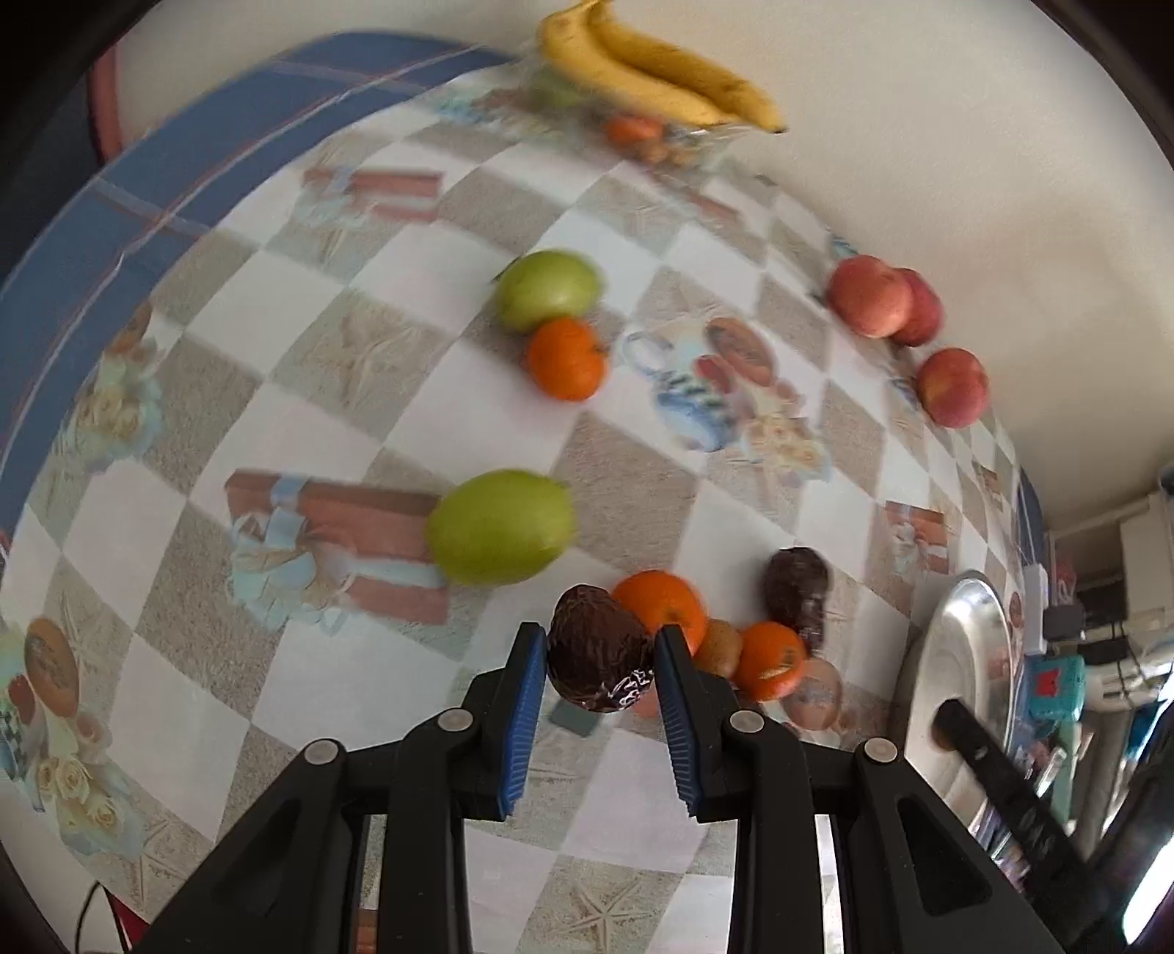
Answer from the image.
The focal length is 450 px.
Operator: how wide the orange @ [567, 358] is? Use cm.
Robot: 3.1 centimeters
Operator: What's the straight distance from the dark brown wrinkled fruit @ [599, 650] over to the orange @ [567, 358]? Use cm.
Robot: 11.2 centimeters
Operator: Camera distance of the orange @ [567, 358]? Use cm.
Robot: 16.7 centimeters
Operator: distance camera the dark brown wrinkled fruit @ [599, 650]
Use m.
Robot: 0.109 meters
